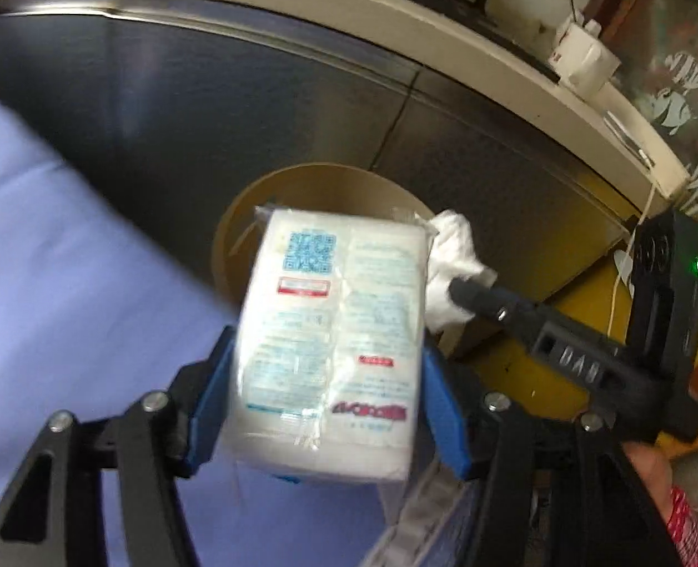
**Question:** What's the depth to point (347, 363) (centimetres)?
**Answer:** The camera is separated from point (347, 363) by 9.9 centimetres.

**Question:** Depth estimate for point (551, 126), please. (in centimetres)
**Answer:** The distance between the lens and point (551, 126) is 27.8 centimetres.

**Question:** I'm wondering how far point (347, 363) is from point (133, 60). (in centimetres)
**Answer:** Measured point to point, point (133, 60) and point (347, 363) are 42.9 centimetres apart.

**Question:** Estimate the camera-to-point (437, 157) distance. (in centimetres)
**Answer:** In camera coordinates, point (437, 157) has a depth of 34.8 centimetres.

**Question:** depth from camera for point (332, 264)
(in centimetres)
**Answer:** From where the picture was taken, point (332, 264) is about 11.2 centimetres away.

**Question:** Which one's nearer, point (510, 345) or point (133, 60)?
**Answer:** Between point (510, 345) and point (133, 60), the one closer to the camera is point (133, 60).

